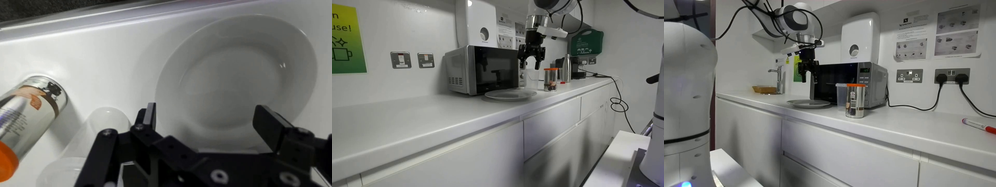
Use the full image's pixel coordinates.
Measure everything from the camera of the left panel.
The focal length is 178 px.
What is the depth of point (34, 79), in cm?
27.0
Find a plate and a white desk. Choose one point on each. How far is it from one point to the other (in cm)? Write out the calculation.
Plate: pixel (233, 78), depth ≈ 27.8 cm
White desk: pixel (104, 67), depth ≈ 27.4 cm
Difference across the image ≈ 20.2 cm
Depth difference = 27.8 − 27.4 = 0.4 cm
Distance = √(difference across the image² + depth difference²) = √(20.2² + 0.4²) = 20.2 cm
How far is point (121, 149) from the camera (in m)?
0.113
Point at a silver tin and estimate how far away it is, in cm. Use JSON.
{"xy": [33, 111], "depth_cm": 22.9}
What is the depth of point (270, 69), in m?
0.270
